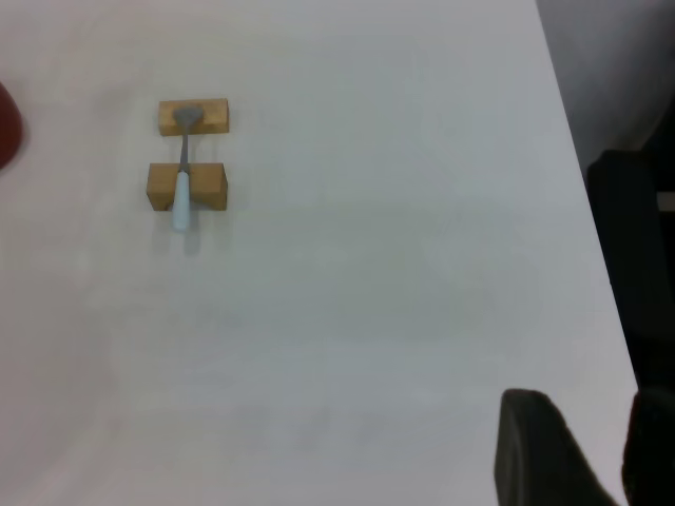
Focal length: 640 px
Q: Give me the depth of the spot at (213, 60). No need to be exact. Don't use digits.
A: sixty-three centimetres
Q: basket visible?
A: no
